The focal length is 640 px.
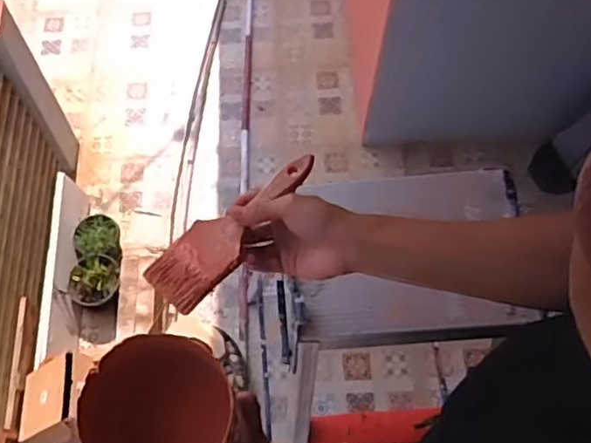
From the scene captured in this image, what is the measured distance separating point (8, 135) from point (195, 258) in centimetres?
209.3

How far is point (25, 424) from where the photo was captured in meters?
2.14

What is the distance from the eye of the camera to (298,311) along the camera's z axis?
2.348ft

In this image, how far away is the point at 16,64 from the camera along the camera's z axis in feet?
7.69

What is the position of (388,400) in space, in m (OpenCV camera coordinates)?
(0.372, 0.727, 2.610)

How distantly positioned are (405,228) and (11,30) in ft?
7.22

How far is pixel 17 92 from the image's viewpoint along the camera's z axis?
7.868 feet

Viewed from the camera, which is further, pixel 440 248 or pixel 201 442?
pixel 440 248

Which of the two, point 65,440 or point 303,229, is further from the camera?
point 65,440

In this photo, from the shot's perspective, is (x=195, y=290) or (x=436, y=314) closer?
(x=195, y=290)

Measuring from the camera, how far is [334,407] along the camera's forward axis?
8.602 ft

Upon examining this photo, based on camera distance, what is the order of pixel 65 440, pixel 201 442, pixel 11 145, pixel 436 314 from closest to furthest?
pixel 201 442 → pixel 436 314 → pixel 65 440 → pixel 11 145

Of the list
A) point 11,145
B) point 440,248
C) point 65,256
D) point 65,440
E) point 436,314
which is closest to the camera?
point 440,248

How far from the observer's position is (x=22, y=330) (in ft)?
7.69

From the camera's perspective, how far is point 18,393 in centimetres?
221.4

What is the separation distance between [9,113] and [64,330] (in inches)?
35.46

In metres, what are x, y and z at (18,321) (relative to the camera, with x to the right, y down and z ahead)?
(-1.043, 0.378, 2.321)

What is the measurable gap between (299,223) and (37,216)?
2.24 m

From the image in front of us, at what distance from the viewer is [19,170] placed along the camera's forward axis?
246.0 centimetres

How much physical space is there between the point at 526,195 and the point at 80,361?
75.44 inches

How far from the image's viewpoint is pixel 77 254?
2.73m

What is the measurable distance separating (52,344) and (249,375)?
0.80 m

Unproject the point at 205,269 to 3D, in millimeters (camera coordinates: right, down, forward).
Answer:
(-84, 45, 588)
